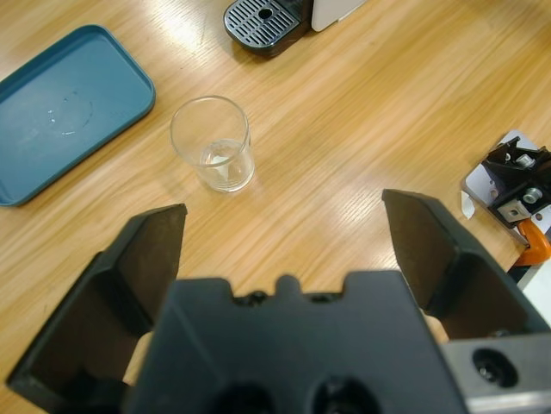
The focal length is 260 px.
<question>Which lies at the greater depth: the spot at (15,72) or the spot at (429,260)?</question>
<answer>spot at (15,72)</answer>
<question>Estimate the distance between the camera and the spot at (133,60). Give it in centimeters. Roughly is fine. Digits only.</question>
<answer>33</answer>
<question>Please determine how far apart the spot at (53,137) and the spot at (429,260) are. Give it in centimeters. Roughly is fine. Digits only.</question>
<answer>43</answer>
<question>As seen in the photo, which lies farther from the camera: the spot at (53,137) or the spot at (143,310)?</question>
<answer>spot at (53,137)</answer>
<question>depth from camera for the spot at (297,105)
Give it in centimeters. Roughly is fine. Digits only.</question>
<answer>33</answer>
